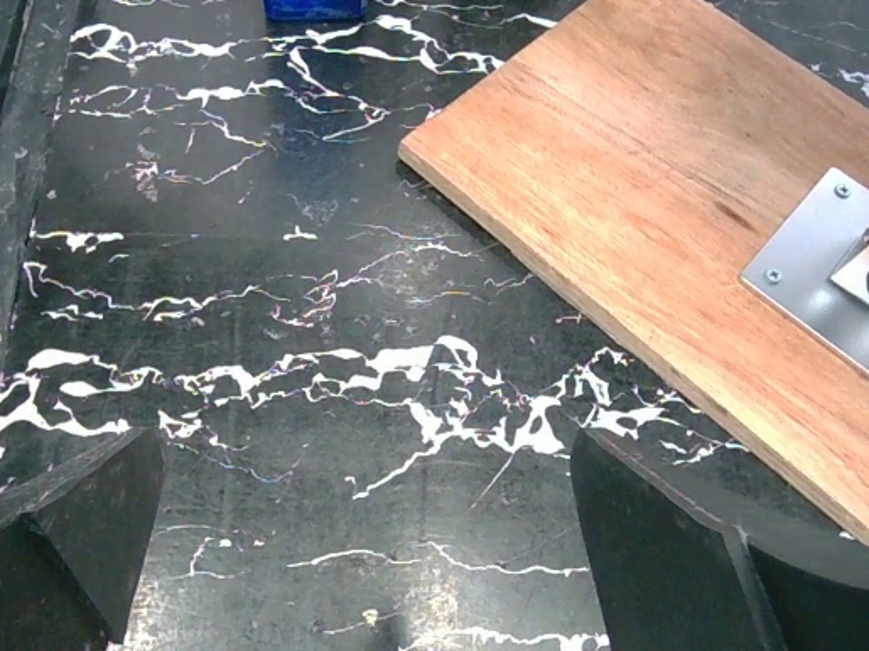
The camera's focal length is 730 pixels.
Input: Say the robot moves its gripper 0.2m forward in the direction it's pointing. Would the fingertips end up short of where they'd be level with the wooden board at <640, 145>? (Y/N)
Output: Y
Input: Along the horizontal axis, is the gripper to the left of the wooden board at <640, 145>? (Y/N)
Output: Y
